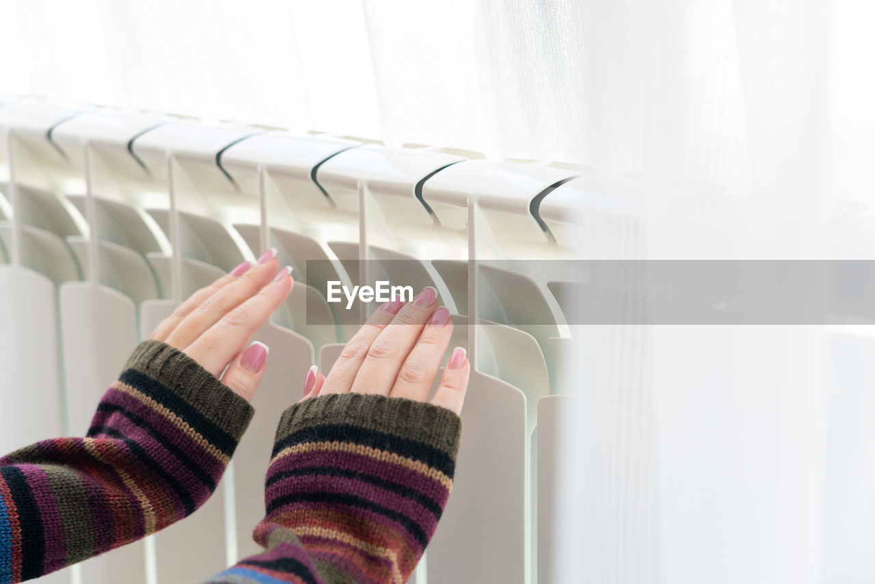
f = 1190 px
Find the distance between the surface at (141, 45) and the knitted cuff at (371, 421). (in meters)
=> 0.389 meters
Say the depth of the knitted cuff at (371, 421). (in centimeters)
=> That's 66.9 centimeters.
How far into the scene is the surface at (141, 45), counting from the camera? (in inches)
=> The depth is 35.1 inches.
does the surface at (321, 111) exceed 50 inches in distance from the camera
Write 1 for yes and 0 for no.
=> 0
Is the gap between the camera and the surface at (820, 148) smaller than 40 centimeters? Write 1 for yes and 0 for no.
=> 0
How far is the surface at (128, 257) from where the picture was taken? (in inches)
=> 36.1 inches.
